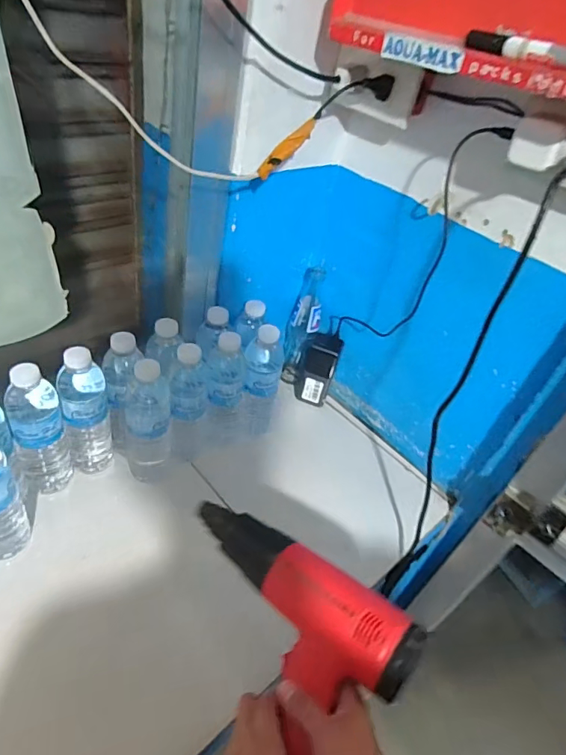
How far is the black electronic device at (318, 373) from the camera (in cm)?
85.0
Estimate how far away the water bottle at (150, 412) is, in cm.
64.6
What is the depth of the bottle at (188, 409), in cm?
68.8
